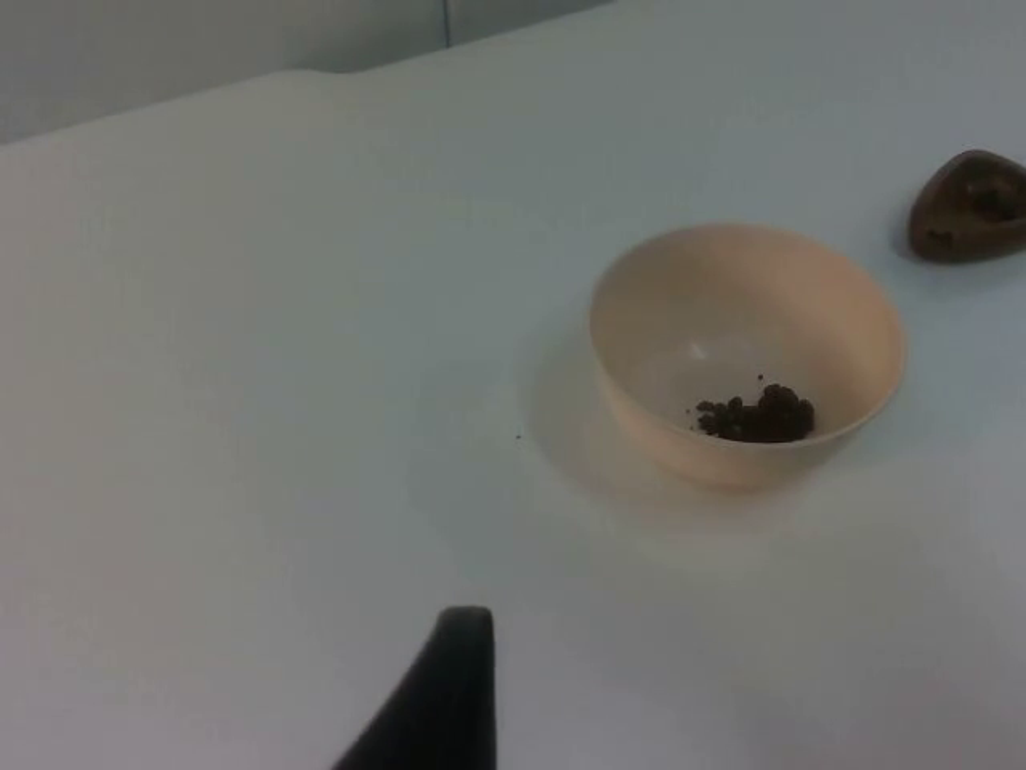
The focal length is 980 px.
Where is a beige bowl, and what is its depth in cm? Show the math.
Pixel: (707, 308)
Endpoints: (629, 433), (843, 257)
Size in the image = sqrt((843 - 629)^2 + (433 - 257)^2) = 277 px
True size ≈ 13.9 cm
Distance = focal length * true size / size in the image = 980 * 13.9 / 277 = 49.2 cm
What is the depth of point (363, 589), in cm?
44.8
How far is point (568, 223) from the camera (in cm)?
61.6
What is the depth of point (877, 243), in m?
0.60
